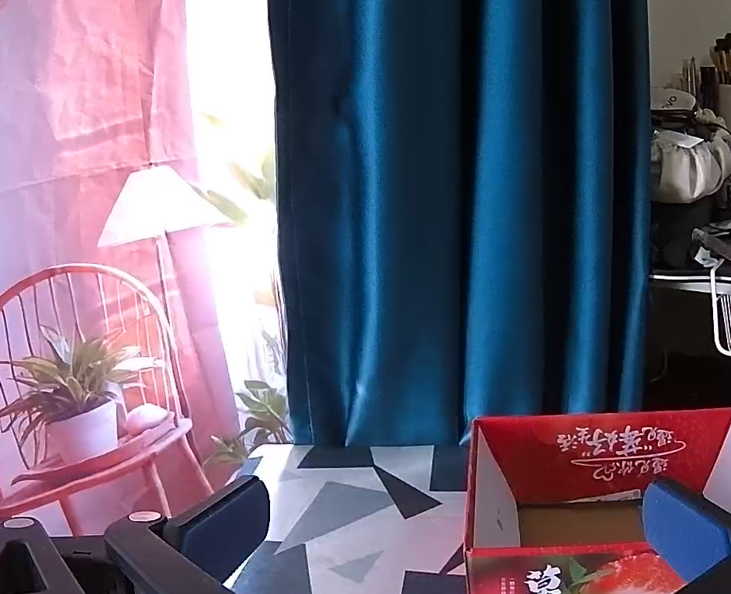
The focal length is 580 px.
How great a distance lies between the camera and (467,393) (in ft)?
2.590

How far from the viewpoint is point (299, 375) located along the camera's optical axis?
0.797 metres

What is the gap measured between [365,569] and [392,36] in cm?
56.4

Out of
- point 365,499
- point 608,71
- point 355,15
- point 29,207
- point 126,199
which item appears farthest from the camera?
point 126,199

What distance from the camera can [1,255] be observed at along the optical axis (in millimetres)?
797

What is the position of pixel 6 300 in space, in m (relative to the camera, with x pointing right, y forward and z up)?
(-0.585, 0.810, 0.008)

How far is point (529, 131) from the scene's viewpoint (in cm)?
63.8

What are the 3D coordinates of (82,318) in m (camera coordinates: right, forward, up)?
(-0.490, 0.916, -0.028)

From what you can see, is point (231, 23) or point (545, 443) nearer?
point (545, 443)

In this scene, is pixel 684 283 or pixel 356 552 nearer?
pixel 356 552

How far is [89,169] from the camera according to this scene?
0.895 m

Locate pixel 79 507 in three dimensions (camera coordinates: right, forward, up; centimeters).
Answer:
(-53.5, 91.7, -36.3)

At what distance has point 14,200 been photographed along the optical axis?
2.631ft

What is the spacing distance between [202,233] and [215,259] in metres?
0.059

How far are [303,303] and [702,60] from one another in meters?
0.914

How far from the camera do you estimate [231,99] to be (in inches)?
42.24

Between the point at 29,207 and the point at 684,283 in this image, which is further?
the point at 29,207

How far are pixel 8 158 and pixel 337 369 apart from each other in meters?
0.631

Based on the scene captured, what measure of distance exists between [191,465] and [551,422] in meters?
0.767

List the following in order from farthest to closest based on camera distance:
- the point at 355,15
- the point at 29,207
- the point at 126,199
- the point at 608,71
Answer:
the point at 126,199
the point at 29,207
the point at 608,71
the point at 355,15

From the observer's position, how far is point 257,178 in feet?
3.733

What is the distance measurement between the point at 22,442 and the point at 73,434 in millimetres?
99

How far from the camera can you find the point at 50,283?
0.867 metres
